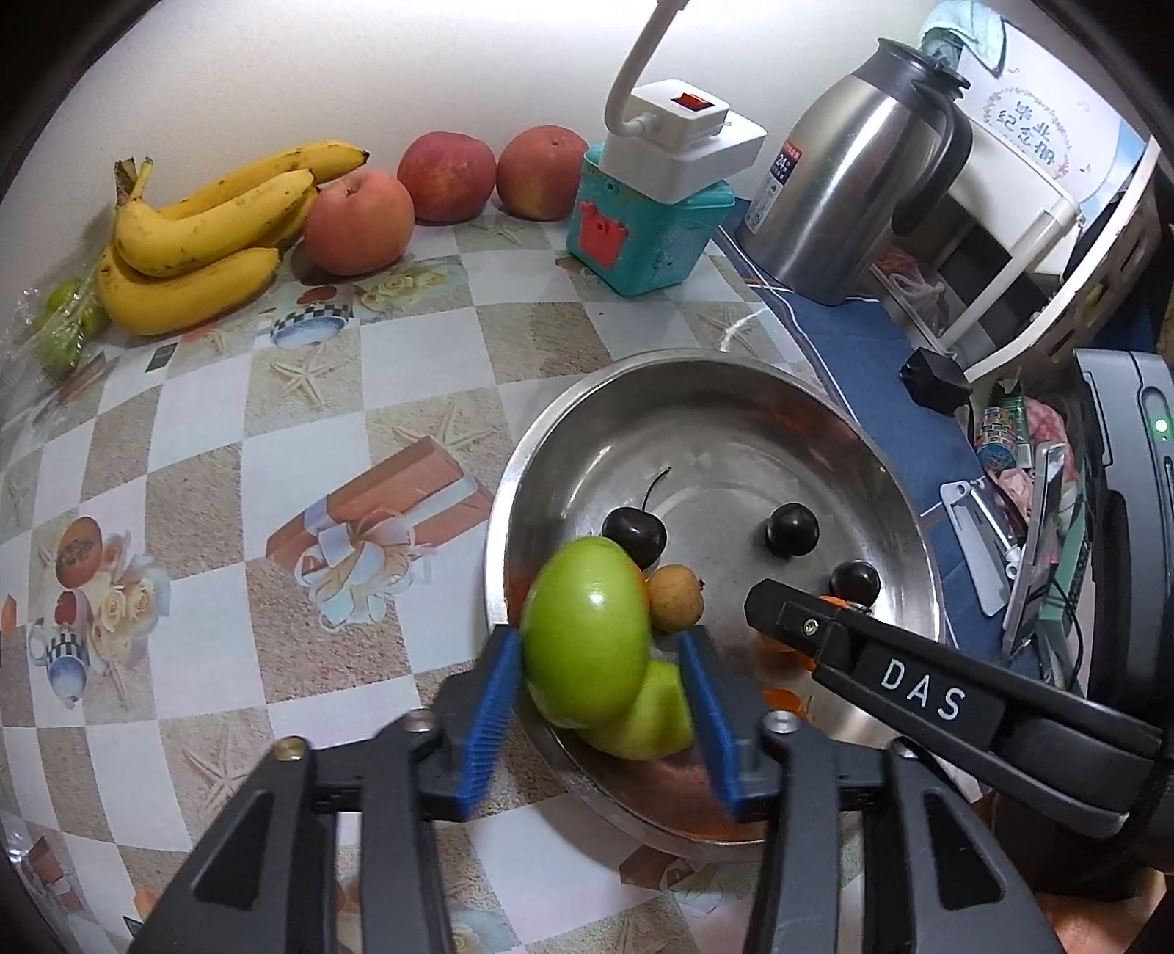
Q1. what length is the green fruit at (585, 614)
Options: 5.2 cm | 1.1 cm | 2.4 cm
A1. 5.2 cm

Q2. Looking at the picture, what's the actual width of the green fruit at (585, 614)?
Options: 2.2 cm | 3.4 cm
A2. 3.4 cm

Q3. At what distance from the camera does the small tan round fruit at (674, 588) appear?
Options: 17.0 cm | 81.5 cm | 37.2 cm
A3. 17.0 cm

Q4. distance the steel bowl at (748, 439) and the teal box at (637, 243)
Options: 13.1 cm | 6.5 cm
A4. 13.1 cm

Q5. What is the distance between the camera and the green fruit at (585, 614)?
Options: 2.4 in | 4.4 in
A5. 4.4 in

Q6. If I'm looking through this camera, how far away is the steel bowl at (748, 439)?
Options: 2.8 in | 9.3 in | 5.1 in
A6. 9.3 in

